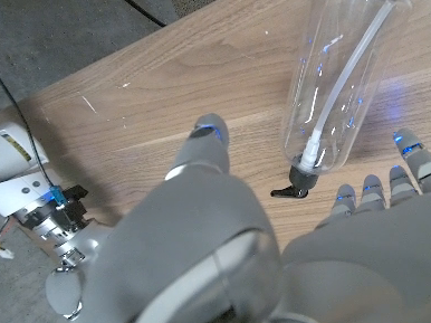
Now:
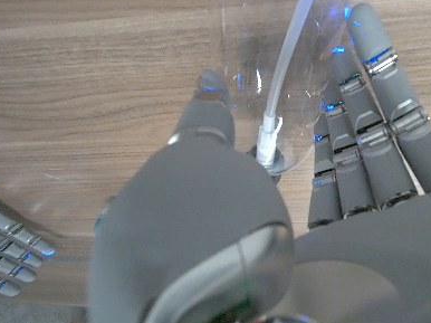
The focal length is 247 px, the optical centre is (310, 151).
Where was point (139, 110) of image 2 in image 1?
[264, 172]
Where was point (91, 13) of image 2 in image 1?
[244, 112]
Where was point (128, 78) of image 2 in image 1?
[261, 150]
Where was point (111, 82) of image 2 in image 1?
[249, 154]
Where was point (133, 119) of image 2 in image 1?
[259, 179]
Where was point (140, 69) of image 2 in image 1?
[269, 143]
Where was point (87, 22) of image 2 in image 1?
[241, 118]
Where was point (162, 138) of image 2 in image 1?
hidden
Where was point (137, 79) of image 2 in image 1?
[267, 150]
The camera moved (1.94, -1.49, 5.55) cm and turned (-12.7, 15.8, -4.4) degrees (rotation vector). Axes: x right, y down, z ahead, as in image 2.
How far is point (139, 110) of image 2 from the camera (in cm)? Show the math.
In image 1: (264, 172)
Lens distortion: small
With the camera's turn undone = (264, 172) rotated by (12.7, -15.8, 4.4) degrees = (187, 109)
Shift in x = 187 - 139 = 48 px
Pixels from centre = 187 - 310 = -123 px
Depth = (focal length · move right - pixels from centre · move ahead) / shift = (247 · 1.94 - (-123) · 5.55) / 48 = (479.18 - (-682.65)) / 48 = 1161.83 / 48 = 24.2 cm
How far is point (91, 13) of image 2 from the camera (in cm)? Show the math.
In image 1: (244, 112)
Lens distortion: small, but non-square pixels can throw off triangulation
Depth by eye ≈ 18.5 cm
